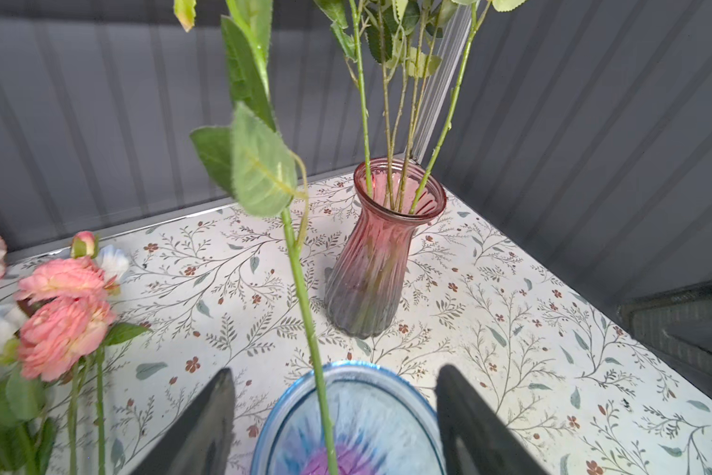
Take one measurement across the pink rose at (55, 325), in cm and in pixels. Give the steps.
Actual size ≈ 6.2 cm
Edges: (41, 307), (80, 358)
Size in pixels = √((80 - 41)² + (358 - 307)²) = 64 px
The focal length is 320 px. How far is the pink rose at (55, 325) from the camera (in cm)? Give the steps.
Depth = focal length · actual size / size in pixels = 320 · 6.2 / 64 = 31.0 cm
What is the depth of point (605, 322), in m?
0.531
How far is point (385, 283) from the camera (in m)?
0.371
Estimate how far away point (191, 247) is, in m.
0.496
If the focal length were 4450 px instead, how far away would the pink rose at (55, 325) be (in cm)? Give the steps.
Depth = focal length · actual size / size in pixels = 4450 · 6.2 / 64 = 431.1 cm
